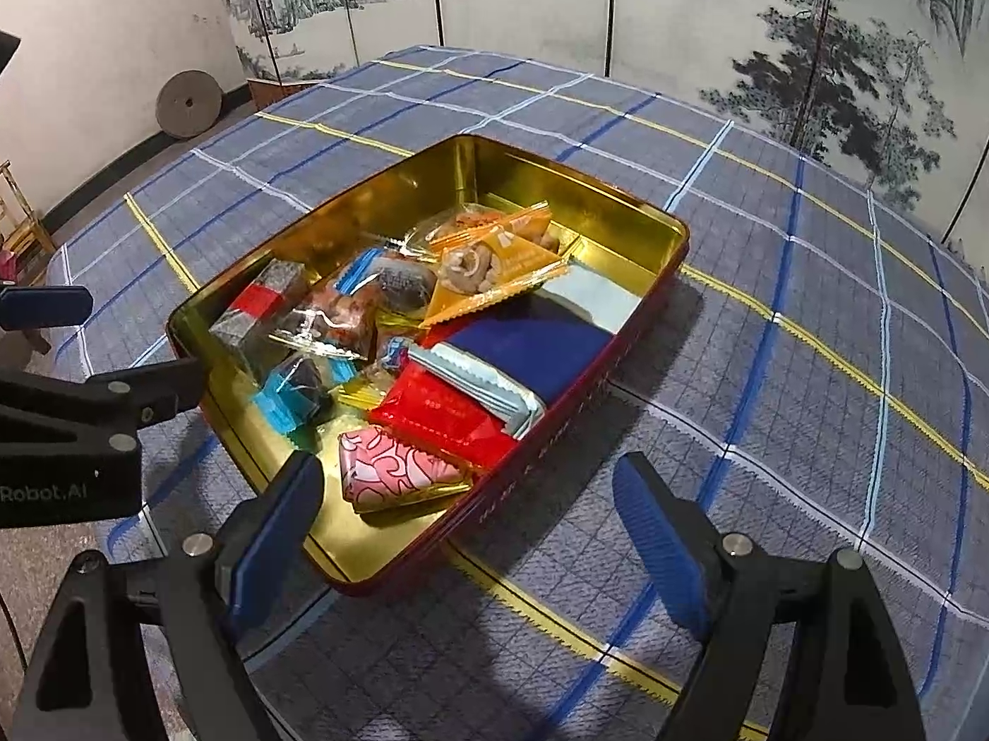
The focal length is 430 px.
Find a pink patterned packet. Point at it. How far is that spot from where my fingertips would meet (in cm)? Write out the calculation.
Where the fingertips would meet: pixel (469, 453), depth ~ 12.9 cm
Pink patterned packet: pixel (397, 475), depth ~ 15.8 cm
Forward = object depth - fingertip depth = 15.8 - 12.9 = 2.9 cm
Right of the fingertips ~ -2.8 cm
Down from the fingertips ~ 1.7 cm
Total distance = sqrt(forward**2 + right**2 + down**2) = sqrt(2.9**2 + (-2.8)**2 + 1.7**2) = 4.4 cm
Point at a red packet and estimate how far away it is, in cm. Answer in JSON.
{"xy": [446, 418], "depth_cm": 16.3}
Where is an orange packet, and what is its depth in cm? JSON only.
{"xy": [495, 263], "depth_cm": 18.6}
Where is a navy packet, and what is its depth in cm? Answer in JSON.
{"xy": [531, 348], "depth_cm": 17.5}
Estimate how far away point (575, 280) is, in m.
0.22
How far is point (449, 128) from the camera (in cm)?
40.3
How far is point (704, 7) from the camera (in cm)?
61.8
